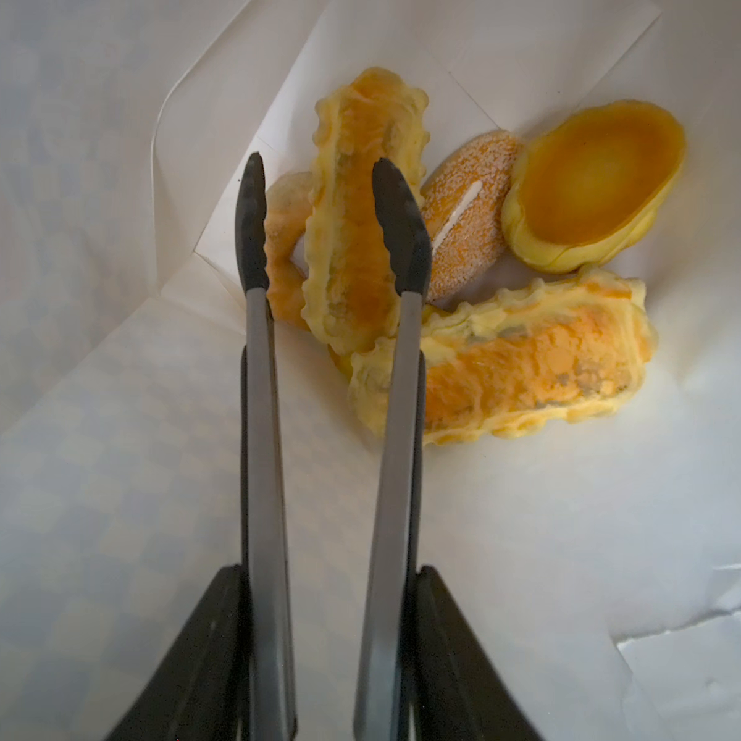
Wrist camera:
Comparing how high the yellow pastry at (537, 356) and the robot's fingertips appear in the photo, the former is higher.
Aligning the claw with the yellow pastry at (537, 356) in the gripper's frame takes 9 centimeters to the right and 1 centimeter up.
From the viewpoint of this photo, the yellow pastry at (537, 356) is 18 centimeters away.
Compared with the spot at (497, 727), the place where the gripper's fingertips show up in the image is higher.
